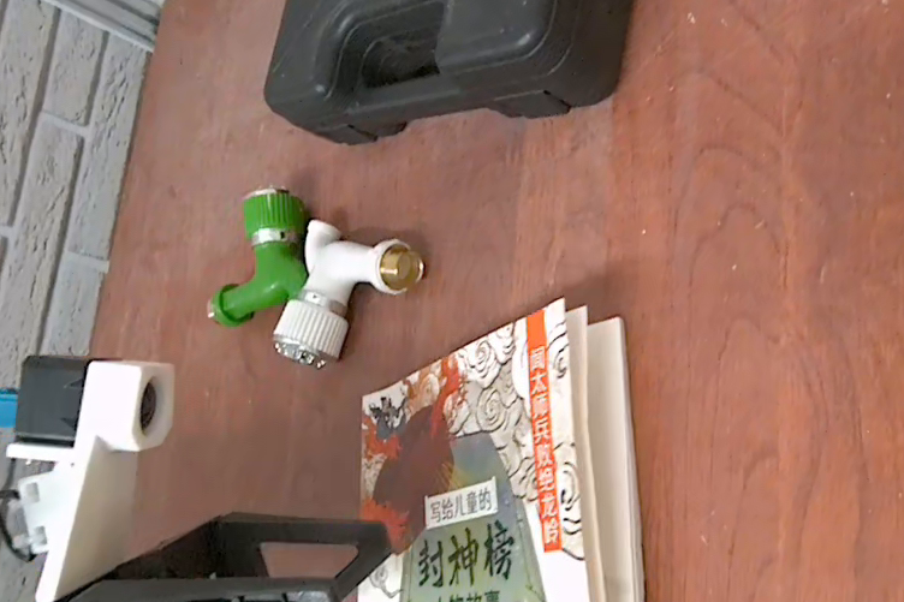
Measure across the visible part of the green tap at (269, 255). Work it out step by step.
Real size ≈ 8.5 cm
Edges: (249, 320), (290, 194)
Size in the image = √((290 − 249)² + (320 − 194)²) = 133 px
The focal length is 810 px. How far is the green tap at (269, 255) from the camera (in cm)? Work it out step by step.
Depth = focal length × real size / size in the image = 810 × 8.5 / 133 = 51.8 cm
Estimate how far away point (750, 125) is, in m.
0.34
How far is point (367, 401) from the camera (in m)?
0.47
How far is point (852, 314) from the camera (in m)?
0.29
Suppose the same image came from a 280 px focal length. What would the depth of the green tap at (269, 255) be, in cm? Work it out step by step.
Depth = focal length × real size / size in the image = 280 × 8.5 / 133 = 17.9 cm
